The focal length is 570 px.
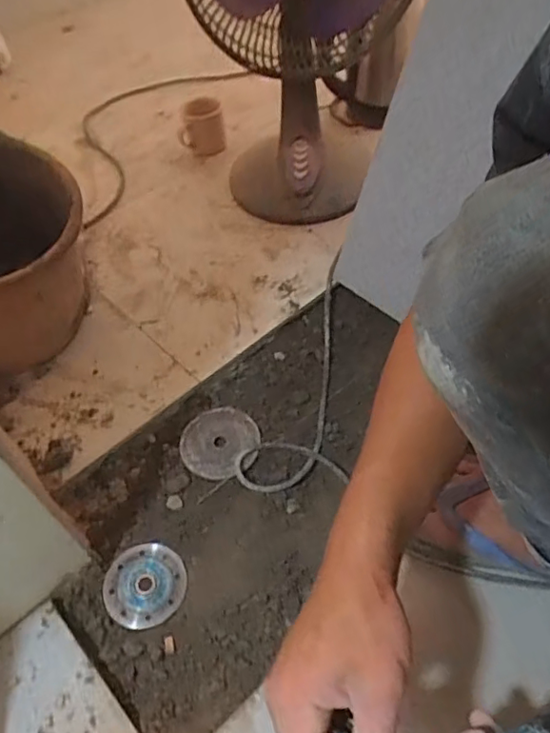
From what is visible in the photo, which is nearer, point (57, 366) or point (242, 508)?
point (242, 508)

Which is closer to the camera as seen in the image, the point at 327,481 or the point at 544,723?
the point at 544,723

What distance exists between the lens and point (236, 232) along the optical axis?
914 millimetres

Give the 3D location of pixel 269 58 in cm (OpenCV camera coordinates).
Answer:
(-0.7, -43.4, 80.6)

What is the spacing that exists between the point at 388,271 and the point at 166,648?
530mm

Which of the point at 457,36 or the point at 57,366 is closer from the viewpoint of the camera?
the point at 457,36

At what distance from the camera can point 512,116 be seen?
27.6 cm

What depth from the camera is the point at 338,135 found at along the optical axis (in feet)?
3.287

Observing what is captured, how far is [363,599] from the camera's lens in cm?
32.5

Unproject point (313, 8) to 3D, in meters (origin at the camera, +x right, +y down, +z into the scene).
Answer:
(0.049, -0.451, 0.720)

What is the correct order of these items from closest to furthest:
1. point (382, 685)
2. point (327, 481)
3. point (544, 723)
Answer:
point (382, 685)
point (544, 723)
point (327, 481)

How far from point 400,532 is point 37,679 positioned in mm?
395

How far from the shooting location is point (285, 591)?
0.595 meters

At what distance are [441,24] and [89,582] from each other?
687mm

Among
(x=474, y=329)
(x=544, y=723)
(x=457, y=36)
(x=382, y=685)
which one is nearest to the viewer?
(x=474, y=329)

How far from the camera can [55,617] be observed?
573 millimetres

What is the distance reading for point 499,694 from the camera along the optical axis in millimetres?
504

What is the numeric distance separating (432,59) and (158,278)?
47.8 centimetres

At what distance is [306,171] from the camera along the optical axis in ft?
2.961

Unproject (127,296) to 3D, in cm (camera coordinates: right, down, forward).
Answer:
(-22.3, -10.5, 86.2)

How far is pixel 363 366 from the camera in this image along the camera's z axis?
0.770 m

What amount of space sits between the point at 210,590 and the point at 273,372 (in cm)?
29.3

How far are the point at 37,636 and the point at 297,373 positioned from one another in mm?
428
